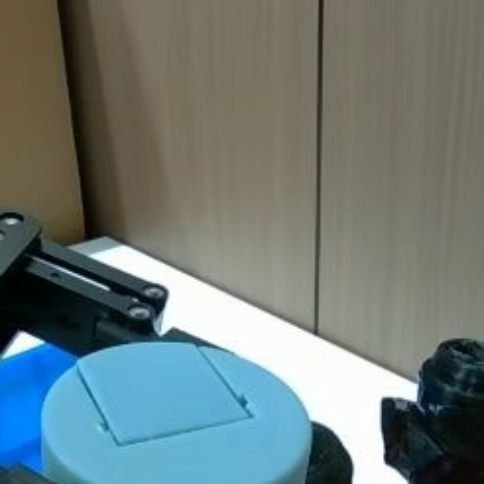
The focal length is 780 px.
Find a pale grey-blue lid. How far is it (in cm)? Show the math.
Position in the image: (180, 437)
Opposite edges: (44, 467), (305, 467)
Size in the image = 305 - 44 = 261 px
True size ~ 4.3 cm
Depth = focal length * true size / size in the image = 780 * 4.3 / 261 = 12.9 cm
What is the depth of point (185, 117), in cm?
77.0
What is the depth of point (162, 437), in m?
0.126
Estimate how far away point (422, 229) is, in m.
0.564
